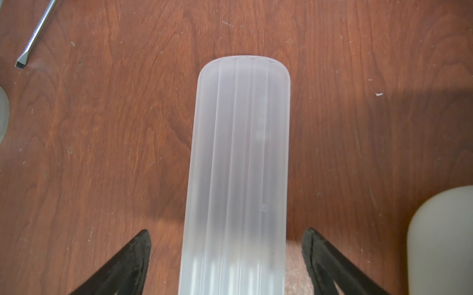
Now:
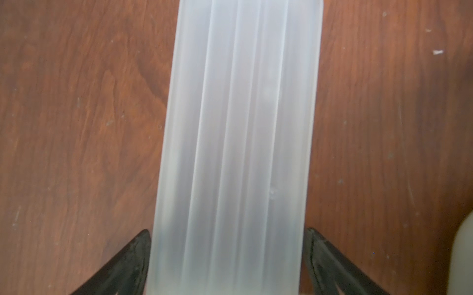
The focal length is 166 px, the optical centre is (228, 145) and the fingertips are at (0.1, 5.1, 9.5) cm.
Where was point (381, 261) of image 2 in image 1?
[357, 254]
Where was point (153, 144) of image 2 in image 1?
[182, 176]
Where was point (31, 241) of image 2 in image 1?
[101, 252]
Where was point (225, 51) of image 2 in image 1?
[228, 107]
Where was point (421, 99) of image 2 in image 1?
[371, 128]
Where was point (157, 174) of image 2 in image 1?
[185, 197]
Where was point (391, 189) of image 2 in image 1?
[358, 197]
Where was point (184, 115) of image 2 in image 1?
[202, 154]
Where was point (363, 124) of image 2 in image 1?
[330, 150]
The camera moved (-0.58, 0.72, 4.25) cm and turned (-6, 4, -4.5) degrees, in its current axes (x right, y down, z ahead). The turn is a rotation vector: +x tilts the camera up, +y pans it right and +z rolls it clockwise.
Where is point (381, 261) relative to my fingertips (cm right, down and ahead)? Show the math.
Match in image 1: (357, 254)
Lens distortion: small
Without the rotation = (357, 254) rotated by (6, -4, 4.5) degrees = (325, 235)
Shift in x = 325 − 381 = -56 px
Pixels from centre = 325 − 228 = 97 px
Depth = (focal length × move right − pixels from centre × move ahead) / shift = (166 × (-0.58) − 97 × 4.25) / (-56) = (-96.28 − 412.25) / (-56) = -508.53 / (-56) = 9.1 cm
Right of the camera ≈ 8.4 cm
Down from the camera ≈ 6.0 cm
Offset = (right, down, depth) − fingertips = (8.4, 6.0, 9.1) − (0.1, 5.1, 9.5) = (8.3, 0.9, -0.4) cm
Between the fingers? no
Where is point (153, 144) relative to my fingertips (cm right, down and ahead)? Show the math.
Match in image 1: (182, 176)
Lens distortion: small
Without the rotation = (182, 176) rotated by (6, -4, 4.5) degrees = (168, 155)
Shift in x = 168 − 153 = 15 px
Pixels from centre = 168 − 228 = -60 px
Depth = (focal length × move right − pixels from centre × move ahead) / shift = (166 × (-0.58) − (-60) × 4.25) / 15 = (-96.28 − (-255)) / 15 = 158.72 / 15 = 10.6 cm
Right of the camera = (x − centre x) × depth / focal length = (153 − 228) × 10.6 / 166 = -4.8 cm
Down from the camera = (y − centre y) × depth / focal length = (144 − 145) × 10.6 / 166 = -0.1 cm
Offset = (right, down, depth) − fingertips = (-4.8, -0.1, 10.6) − (0.1, 5.1, 9.5) = (-4.9, -5.2, 1.1) cm
Between the fingers? no
